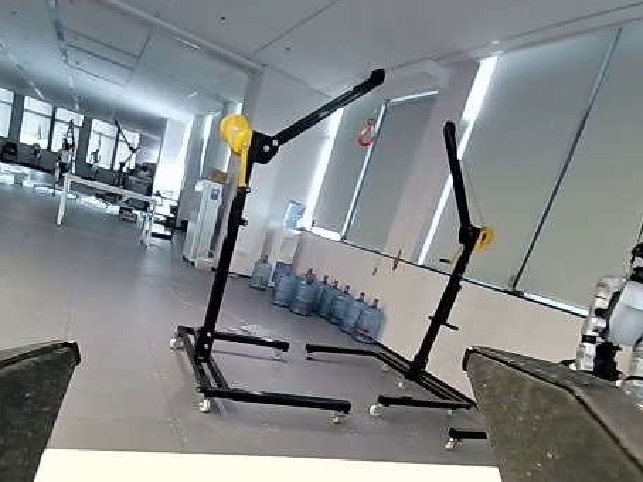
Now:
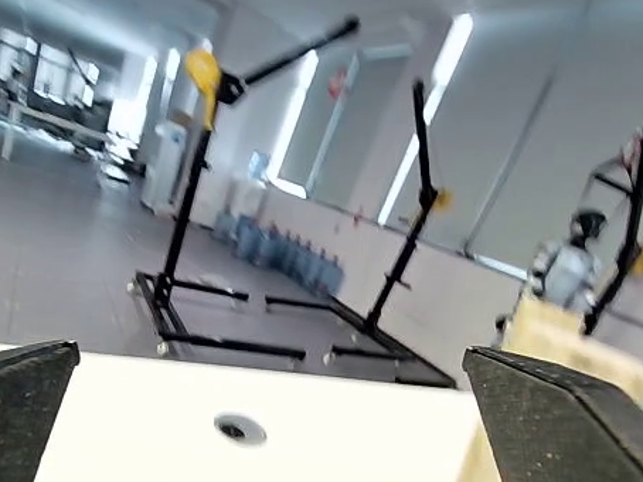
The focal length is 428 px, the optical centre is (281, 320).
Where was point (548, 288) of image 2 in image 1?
[613, 327]
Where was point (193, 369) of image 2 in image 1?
[231, 458]
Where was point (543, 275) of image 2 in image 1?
[606, 314]
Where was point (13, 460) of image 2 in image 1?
on the gripper
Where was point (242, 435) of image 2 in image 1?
out of view
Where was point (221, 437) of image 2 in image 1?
out of view
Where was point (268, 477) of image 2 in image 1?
out of view
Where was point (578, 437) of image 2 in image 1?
on the gripper
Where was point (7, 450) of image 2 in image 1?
on the gripper
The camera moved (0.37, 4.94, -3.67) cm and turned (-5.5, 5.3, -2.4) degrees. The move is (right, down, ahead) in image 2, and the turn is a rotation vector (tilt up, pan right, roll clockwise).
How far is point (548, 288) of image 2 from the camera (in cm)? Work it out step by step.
Match in image 1: (613, 327)
Lens distortion: small
Without the rotation = (613, 327) rotated by (5.5, -5.3, 2.4) degrees = (554, 299)
Disparity in y = 299 - 288 = 11 px
Pixels from centre = 299 - 320 = -21 px
Depth = (focal length × move down - pixels from centre × move ahead) / disparity = (428 × 4.94 - (-21) × (-3.67)) / 11 = (2114.32 - 77.07) / 11 = 2037.25 / 11 = 185.2 cm
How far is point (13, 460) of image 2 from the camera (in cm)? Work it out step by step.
Match in image 1: it moves with the camera, so can't triangulate
Depth by eye ≈ 7.6 cm
